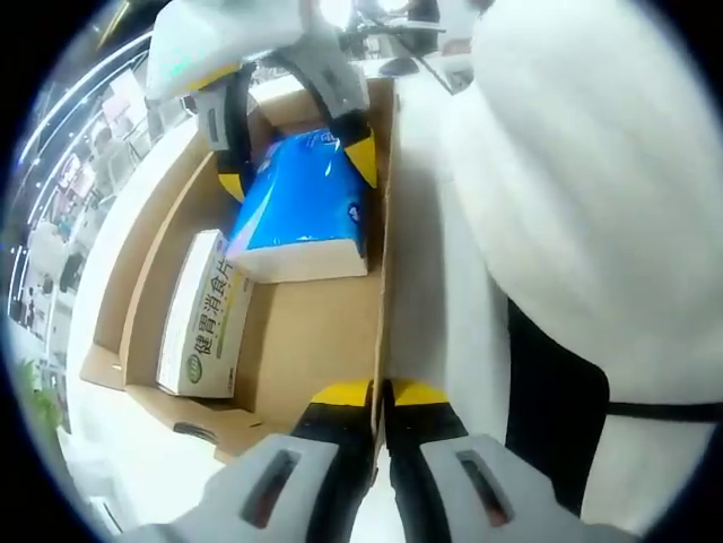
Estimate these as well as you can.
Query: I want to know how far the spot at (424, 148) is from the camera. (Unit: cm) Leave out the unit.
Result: 24.8
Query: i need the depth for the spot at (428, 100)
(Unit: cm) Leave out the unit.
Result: 31.2
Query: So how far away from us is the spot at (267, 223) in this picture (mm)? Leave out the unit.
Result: 142
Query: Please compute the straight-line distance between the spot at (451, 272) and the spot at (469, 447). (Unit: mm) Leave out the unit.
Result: 141
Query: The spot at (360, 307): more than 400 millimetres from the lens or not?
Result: no
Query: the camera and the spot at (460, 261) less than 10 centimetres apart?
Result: no
